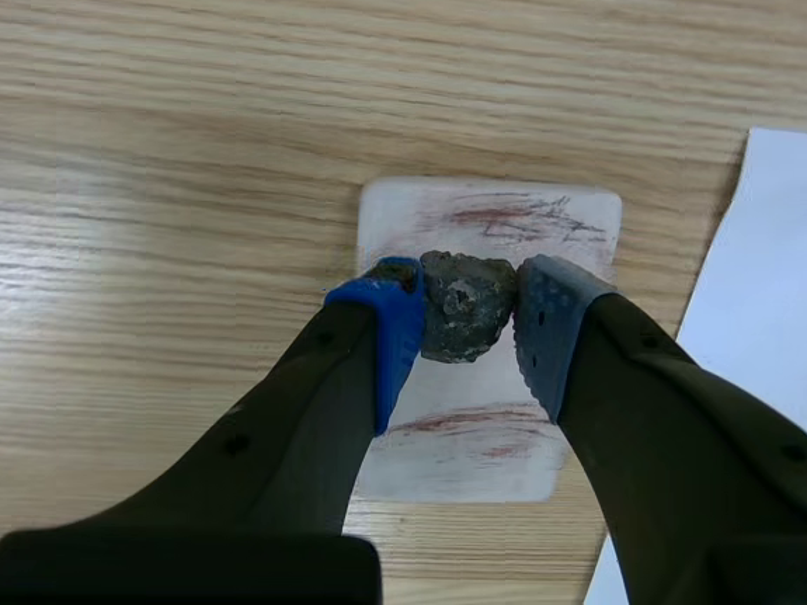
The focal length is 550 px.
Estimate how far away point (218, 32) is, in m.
0.122
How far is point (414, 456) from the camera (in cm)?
16.3
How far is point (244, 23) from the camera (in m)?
0.122
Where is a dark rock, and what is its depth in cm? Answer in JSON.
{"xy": [469, 292], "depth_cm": 14.0}
